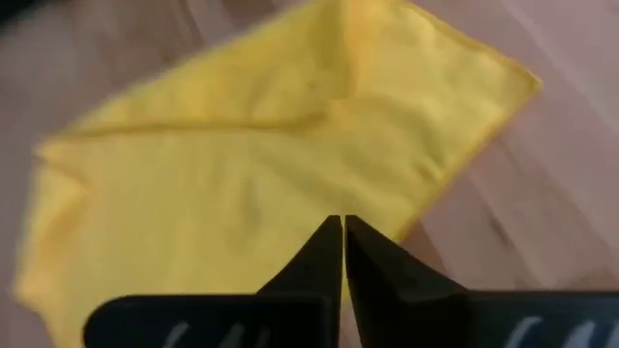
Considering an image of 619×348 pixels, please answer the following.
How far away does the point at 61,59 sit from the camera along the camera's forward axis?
329mm

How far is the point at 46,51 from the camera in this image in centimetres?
33.7

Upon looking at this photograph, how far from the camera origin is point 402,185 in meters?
0.221

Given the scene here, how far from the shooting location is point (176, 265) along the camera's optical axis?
9.69 inches

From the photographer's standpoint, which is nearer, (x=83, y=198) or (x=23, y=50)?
(x=83, y=198)

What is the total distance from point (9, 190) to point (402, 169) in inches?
14.59

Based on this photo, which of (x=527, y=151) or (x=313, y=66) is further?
(x=313, y=66)

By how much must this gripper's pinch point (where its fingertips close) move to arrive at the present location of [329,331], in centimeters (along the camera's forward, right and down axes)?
(-7.0, -0.8, 0.1)

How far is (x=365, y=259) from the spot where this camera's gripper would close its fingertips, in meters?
0.035

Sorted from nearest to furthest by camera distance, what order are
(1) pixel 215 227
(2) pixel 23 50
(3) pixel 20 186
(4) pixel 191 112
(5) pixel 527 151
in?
(5) pixel 527 151 < (1) pixel 215 227 < (4) pixel 191 112 < (3) pixel 20 186 < (2) pixel 23 50

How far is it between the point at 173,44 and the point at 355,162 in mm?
212

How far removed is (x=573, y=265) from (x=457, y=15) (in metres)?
0.191

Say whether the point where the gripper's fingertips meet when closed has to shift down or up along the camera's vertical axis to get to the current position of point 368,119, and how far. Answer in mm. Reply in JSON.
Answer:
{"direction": "up", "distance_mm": 61}

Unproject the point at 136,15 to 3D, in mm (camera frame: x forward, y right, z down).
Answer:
(319, -180, -164)

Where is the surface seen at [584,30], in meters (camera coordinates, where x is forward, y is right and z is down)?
(0.217, 0.190, -0.101)

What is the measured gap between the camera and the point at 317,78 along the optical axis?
0.256 meters

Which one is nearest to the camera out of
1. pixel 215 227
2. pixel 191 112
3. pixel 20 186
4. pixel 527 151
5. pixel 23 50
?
pixel 527 151

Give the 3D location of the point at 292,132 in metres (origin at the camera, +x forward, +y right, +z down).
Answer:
(0.249, -0.016, -0.034)

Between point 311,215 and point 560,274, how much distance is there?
6.30 inches

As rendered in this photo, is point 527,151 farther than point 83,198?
No

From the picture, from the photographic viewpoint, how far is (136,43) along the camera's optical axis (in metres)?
0.310

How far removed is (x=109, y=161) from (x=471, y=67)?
31.5 cm

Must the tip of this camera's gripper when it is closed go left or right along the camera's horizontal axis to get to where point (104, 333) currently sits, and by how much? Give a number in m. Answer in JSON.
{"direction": "left", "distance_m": 0.035}

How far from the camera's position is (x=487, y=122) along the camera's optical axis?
21.8 cm

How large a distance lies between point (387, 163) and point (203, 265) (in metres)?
0.159

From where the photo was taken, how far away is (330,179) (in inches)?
9.22

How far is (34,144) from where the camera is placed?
311mm
